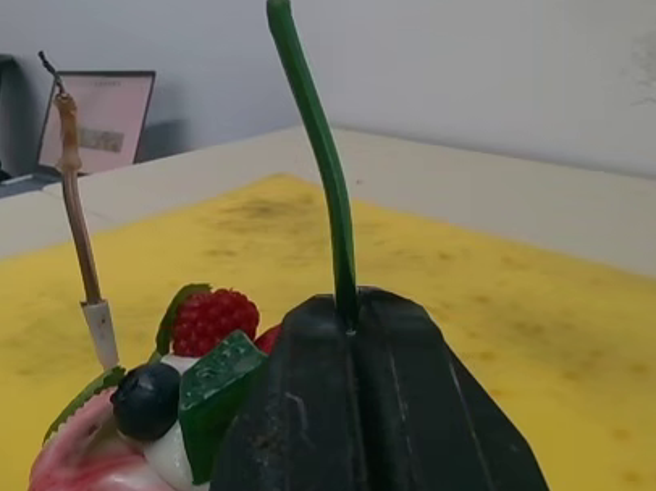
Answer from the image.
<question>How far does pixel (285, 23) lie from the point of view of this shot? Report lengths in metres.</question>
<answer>That's 0.085 metres.</answer>
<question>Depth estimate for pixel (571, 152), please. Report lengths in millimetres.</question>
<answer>Estimated at 650 millimetres.</answer>
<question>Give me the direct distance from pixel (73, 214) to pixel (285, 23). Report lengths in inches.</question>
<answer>Roughly 3.2 inches in a straight line.</answer>
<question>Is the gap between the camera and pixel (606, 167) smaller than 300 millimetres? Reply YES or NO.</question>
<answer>NO</answer>
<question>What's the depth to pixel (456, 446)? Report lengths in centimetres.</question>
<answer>Estimated at 6.4 centimetres.</answer>
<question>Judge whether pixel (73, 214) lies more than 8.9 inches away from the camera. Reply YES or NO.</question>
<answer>NO</answer>
